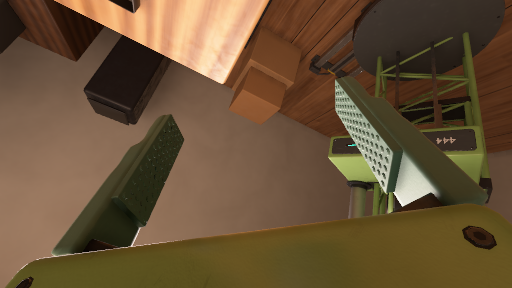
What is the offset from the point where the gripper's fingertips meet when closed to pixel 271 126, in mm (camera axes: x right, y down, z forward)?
(149, -145, 1954)

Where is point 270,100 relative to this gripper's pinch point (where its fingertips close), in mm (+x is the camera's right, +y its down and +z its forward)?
(86, -230, 1133)

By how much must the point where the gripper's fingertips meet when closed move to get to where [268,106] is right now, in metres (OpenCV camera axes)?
(0.075, -0.199, 1.156)

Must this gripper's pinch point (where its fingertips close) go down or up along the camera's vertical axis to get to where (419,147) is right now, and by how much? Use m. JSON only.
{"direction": "down", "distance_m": 0.022}

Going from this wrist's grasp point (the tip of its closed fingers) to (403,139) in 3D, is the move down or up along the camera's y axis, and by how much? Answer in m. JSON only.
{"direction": "down", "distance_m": 0.019}

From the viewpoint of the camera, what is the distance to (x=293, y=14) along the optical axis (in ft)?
4.075

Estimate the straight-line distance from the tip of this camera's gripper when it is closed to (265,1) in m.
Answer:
0.339

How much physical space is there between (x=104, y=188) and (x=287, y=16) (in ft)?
4.614

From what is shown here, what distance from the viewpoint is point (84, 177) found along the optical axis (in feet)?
4.671

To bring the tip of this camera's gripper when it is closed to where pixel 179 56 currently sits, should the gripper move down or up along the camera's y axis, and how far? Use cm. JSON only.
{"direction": "up", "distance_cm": 21.1}

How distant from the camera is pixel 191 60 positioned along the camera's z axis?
58.7 cm

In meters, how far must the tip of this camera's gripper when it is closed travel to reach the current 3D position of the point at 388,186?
0.088

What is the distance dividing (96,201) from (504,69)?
1.844m

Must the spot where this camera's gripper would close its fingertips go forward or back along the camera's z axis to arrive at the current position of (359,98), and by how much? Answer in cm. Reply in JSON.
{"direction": "back", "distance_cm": 3.8}

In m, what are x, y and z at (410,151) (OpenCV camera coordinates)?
(0.051, 0.002, 0.073)

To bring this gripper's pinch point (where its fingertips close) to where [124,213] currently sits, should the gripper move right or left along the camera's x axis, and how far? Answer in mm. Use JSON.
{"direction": "left", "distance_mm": 55}

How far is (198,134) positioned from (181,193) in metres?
0.479

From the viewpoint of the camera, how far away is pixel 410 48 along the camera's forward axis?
0.963 m

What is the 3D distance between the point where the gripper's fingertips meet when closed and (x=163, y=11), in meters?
0.459

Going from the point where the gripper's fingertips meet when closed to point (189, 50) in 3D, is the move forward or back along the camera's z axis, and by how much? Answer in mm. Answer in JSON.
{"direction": "forward", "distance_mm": 410}
